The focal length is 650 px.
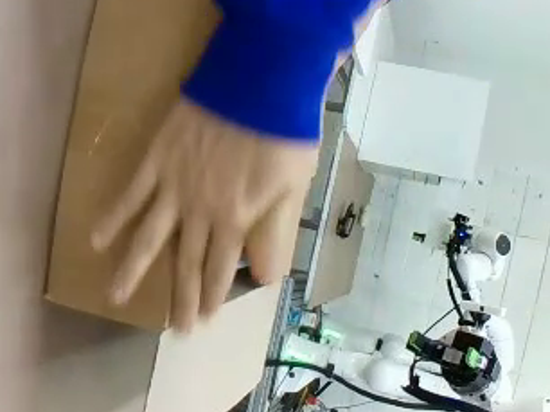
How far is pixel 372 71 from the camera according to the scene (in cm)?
234.4

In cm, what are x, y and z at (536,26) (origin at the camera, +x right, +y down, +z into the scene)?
(115.8, -82.0, 268.7)

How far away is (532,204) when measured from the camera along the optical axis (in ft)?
10.727

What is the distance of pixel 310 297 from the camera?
2047mm

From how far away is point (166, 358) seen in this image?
2.341 ft

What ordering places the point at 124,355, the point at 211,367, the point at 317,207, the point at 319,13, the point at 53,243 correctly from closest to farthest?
the point at 319,13 → the point at 53,243 → the point at 124,355 → the point at 211,367 → the point at 317,207

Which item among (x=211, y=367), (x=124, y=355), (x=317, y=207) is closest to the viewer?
(x=124, y=355)

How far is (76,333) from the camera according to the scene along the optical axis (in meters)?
0.511

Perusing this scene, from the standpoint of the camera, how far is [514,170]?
10.797 ft

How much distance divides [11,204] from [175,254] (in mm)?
113

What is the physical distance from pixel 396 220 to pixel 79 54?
3.075 m

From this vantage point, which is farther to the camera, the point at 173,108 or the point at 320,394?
the point at 320,394

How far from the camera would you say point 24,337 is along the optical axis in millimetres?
441

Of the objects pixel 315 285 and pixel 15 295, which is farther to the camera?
pixel 315 285

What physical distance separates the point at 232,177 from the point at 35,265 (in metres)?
0.161

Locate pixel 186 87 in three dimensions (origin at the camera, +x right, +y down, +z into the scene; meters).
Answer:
(-0.056, -0.075, 0.402)

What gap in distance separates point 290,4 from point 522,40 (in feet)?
9.279

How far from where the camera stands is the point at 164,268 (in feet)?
1.401

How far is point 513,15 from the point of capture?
2.639 m

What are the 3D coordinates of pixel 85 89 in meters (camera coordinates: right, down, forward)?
(-0.135, -0.084, 0.447)

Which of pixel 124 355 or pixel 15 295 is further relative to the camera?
pixel 124 355

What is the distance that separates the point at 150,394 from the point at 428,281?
2.842m

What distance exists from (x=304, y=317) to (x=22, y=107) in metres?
1.825
